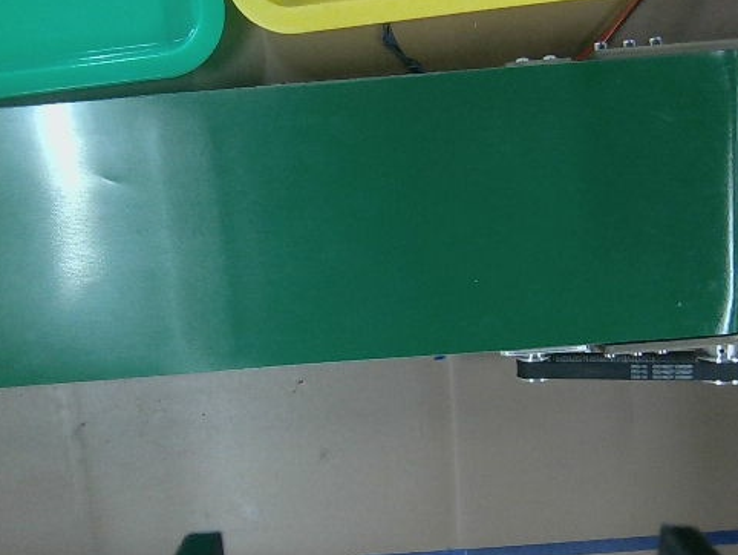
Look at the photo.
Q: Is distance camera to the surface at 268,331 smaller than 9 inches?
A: no
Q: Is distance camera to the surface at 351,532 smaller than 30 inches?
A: yes
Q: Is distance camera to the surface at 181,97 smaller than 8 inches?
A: no
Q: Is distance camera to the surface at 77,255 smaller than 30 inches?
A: yes
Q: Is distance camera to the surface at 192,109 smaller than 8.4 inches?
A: no
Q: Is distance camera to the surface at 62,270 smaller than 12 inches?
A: no
